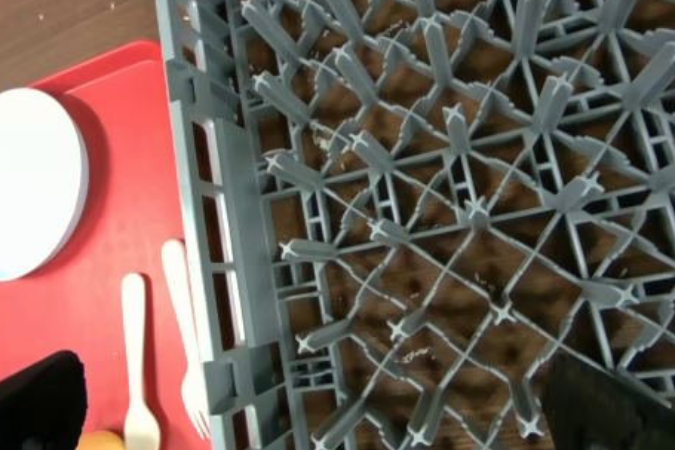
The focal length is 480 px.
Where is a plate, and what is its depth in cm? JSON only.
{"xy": [12, 178], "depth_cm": 47.3}
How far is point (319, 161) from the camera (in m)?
0.37
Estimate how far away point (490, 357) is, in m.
0.31
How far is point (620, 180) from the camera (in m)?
0.29
